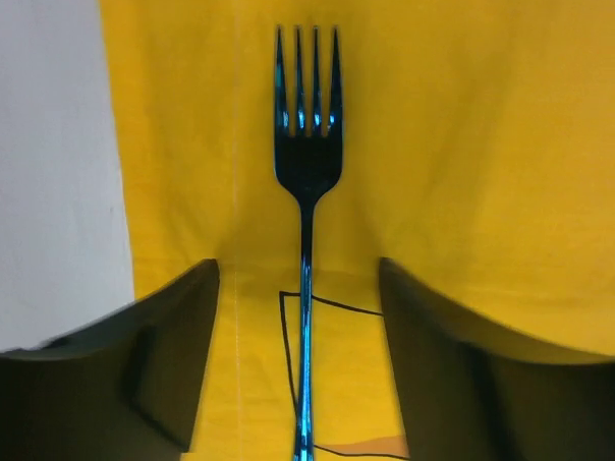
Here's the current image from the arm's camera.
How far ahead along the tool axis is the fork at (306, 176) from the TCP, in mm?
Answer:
19 mm
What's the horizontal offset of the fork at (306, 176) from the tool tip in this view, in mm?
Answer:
right 3 mm
